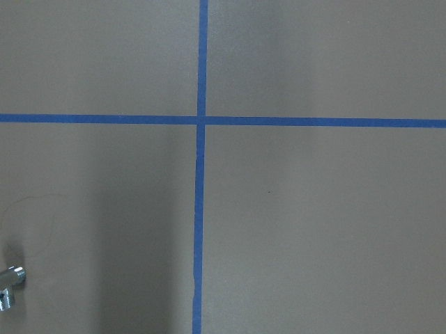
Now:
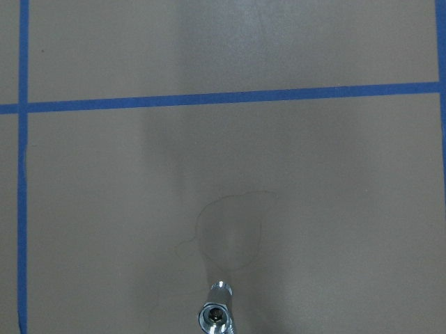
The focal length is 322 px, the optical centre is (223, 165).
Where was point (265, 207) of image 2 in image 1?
[58, 207]
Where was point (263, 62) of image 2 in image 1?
[67, 93]
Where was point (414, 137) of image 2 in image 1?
[176, 159]
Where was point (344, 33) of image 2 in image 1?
[130, 76]
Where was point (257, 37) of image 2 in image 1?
[64, 74]
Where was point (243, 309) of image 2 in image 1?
[33, 289]
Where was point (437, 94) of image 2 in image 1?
[195, 127]
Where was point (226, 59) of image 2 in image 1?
[37, 88]
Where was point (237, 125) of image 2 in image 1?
[41, 141]
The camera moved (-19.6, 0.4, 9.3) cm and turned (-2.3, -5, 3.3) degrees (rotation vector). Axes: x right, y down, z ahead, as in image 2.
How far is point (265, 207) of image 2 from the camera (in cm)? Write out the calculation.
Same point in image 1: (58, 207)
Lens distortion: small
With the camera's turn undone = (58, 207) rotated by (2.3, 5, -3.3) degrees = (95, 201)
Shift in x = 95 - 265 = -170 px
Pixels from centre = 95 - 223 = -128 px
Depth = (focal length * move right - pixels from centre * move ahead) / shift = (322 * (-19.6) - (-128) * 9.3) / (-170) = (-6311.2 - (-1190.4)) / (-170) = -5120.8 / (-170) = 30.1 cm
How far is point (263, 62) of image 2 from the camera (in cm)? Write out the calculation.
Same point in image 1: (67, 93)
Lens distortion: small
With the camera's turn undone = (67, 93) rotated by (2.3, 5, -3.3) degrees = (95, 90)
Shift in x = 95 - 263 = -168 px
Pixels from centre = 95 - 223 = -128 px
Depth = (focal length * move right - pixels from centre * move ahead) / shift = (322 * (-19.6) - (-128) * 9.3) / (-168) = (-6311.2 - (-1190.4)) / (-168) = -5120.8 / (-168) = 30.5 cm
